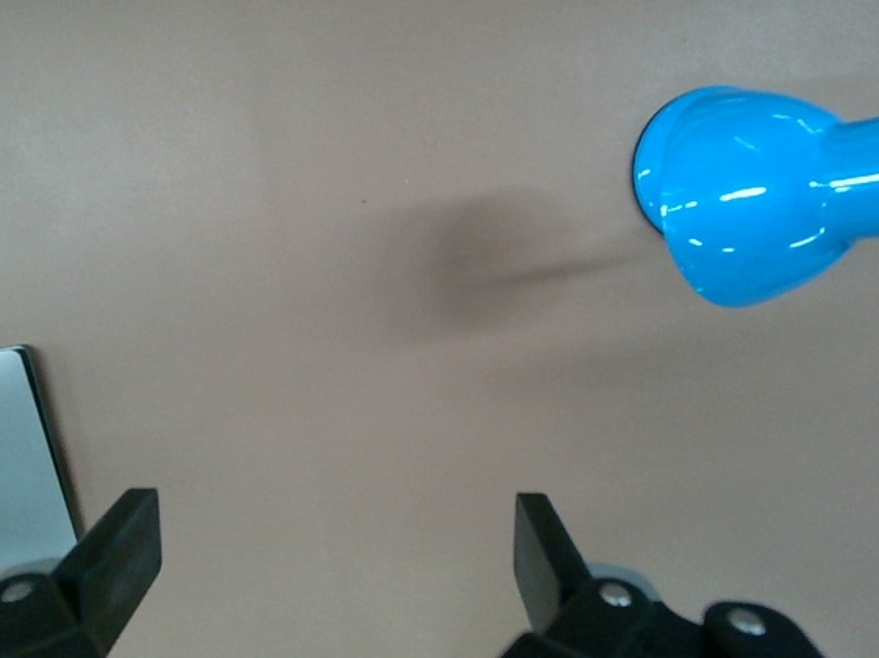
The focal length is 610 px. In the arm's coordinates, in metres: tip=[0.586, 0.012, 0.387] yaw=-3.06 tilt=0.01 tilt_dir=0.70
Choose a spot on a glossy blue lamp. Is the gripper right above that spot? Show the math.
Glossy blue lamp: at (759, 185)
Spot straight below the gripper: (371, 297)
Offset right in the image: about 0.193 m
Offset up in the image: about 0.091 m
Image right, in the arm's axes = (cos(yaw), sin(yaw)) = (cos(-3.06), sin(-3.06)) = (-0.997, -0.082)
Image up, in the arm's axes = (-sin(yaw), cos(yaw)) = (0.082, -0.997)
Move = offset right * image right + offset up * image up = 0.193 * (-0.997, -0.082) + 0.091 * (0.082, -0.997) = (-0.185, -0.107) m
Target = tip + move = (0.586, 0.012) + (-0.185, -0.107) = (0.401, -0.095) m
Length of the move = sqrt((-0.185)^2 + (-0.107)^2) = 0.214 m
Lined up (within 0.02 m)? 0.214 >= 0.02, so no
